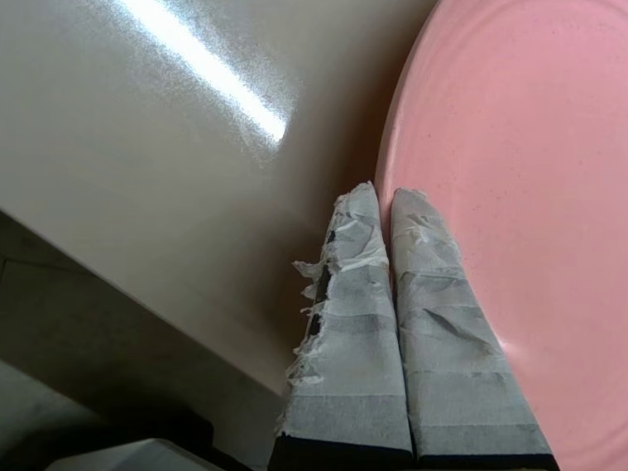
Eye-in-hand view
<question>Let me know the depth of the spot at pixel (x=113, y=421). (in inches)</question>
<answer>Approximately 39.5 in.</answer>
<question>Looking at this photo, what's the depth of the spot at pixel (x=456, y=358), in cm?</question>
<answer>It's 8.5 cm away.</answer>
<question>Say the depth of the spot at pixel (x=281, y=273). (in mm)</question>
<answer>Depth: 145 mm.</answer>
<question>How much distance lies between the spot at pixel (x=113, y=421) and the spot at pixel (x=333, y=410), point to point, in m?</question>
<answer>It comes to 1.048 m.</answer>
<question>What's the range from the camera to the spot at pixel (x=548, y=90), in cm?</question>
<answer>Looks like 16.7 cm.</answer>
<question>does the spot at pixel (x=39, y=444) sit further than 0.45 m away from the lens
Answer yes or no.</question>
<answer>Yes</answer>
